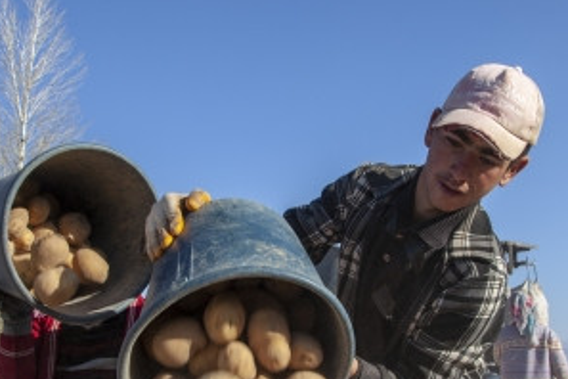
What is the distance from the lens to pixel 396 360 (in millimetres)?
2644

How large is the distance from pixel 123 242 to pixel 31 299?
43cm

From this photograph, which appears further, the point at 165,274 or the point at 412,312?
the point at 412,312

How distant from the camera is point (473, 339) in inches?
102

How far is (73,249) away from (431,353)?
3.56 ft

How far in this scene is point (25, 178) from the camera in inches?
92.6

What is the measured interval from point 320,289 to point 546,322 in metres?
6.51

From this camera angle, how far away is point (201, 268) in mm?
1844

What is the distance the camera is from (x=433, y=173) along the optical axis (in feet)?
8.17

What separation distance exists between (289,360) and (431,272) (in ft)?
2.34

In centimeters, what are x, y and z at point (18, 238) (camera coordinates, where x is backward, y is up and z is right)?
(-231, -13, -71)

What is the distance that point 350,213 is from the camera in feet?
9.16

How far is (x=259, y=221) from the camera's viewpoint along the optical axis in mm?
2019

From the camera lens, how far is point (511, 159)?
2.40m

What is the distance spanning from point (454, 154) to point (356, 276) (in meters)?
0.53

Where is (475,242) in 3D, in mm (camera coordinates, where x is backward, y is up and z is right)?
(-2584, -158, 564)

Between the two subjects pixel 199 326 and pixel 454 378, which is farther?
pixel 454 378

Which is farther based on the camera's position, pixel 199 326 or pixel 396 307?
pixel 396 307

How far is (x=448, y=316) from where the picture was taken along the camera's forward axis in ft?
8.46

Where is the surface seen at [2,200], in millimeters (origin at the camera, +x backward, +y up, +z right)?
(-2133, -27, -694)

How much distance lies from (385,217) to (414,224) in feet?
0.35

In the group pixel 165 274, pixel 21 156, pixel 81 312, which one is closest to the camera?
pixel 165 274

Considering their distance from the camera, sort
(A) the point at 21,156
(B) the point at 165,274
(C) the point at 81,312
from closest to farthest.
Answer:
(B) the point at 165,274
(C) the point at 81,312
(A) the point at 21,156
